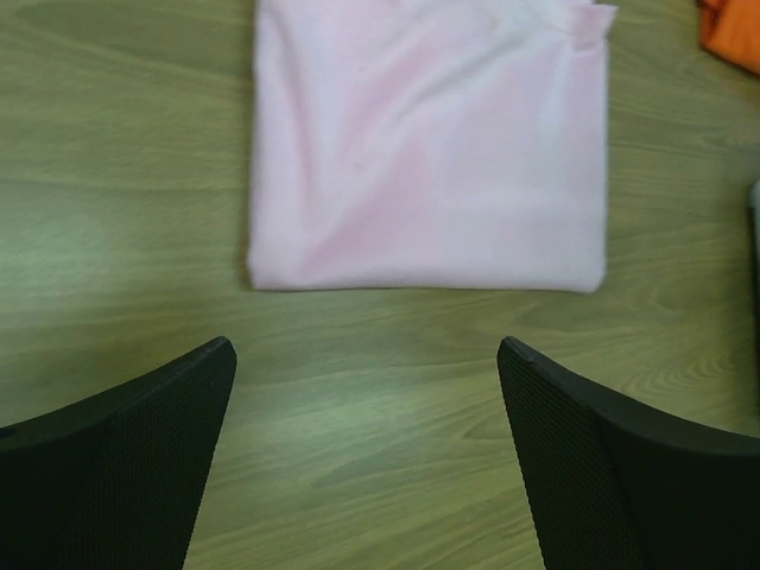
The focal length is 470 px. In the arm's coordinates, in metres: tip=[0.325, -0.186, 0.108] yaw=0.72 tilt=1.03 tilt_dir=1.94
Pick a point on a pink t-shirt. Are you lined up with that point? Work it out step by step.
Pink t-shirt: at (431, 145)
Spot straight below the gripper: (277, 339)
Offset right in the image ≈ 0.087 m
Offset up in the image ≈ 0.110 m
Image right, in the arm's axes = (cos(yaw), sin(yaw)) = (cos(0.72), sin(0.72)) = (0.752, 0.659)
Image up, in the arm's axes = (-sin(yaw), cos(yaw)) = (-0.659, 0.752)
Move = offset right × image right + offset up × image up = 0.087 × (0.752, 0.659) + 0.110 × (-0.659, 0.752) = (-0.007, 0.140) m
New position = tip + move = (0.325, -0.186) + (-0.007, 0.140) = (0.318, -0.046) m
Length of the move = √((-0.007)² + 0.140²) = 0.140 m
Lined up (within 0.02 m)? 0.140 ≥ 0.02, so no
